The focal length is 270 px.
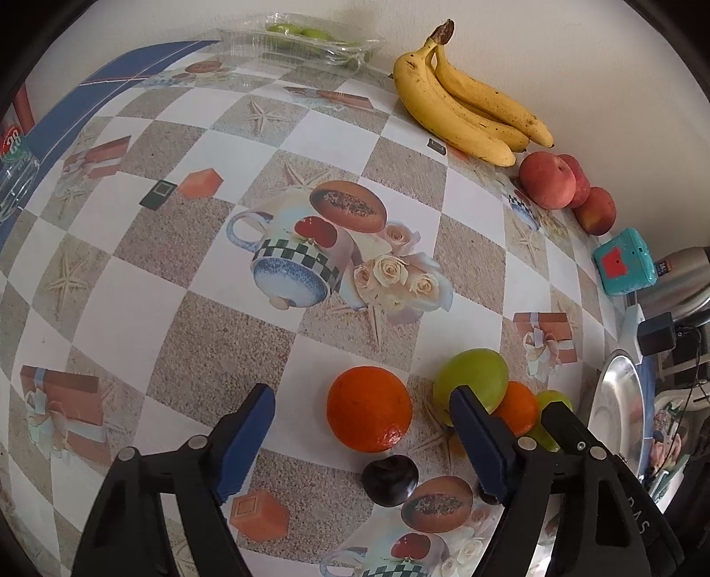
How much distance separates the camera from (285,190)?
0.529ft

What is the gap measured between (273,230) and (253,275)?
0.102ft

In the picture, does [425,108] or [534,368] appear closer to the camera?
[534,368]

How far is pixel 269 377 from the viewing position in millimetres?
128

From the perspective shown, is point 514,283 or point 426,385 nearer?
point 426,385

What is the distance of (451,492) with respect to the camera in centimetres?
13.5

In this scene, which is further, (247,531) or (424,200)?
(424,200)

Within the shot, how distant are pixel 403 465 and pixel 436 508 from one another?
54mm

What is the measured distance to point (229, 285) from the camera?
0.135m

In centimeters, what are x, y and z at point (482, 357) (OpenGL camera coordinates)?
(6.5, -2.4, -13.3)

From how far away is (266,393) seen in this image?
0.104m

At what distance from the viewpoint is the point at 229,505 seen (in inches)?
3.92

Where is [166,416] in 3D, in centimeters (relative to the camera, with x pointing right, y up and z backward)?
(-9.7, -5.2, -10.4)

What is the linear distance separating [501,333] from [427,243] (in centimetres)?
8.4

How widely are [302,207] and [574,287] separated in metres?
0.288

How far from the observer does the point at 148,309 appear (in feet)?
0.381

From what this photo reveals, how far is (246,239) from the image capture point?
0.145 m

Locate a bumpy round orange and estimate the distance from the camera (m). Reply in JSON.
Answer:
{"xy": [369, 409], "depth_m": 0.106}
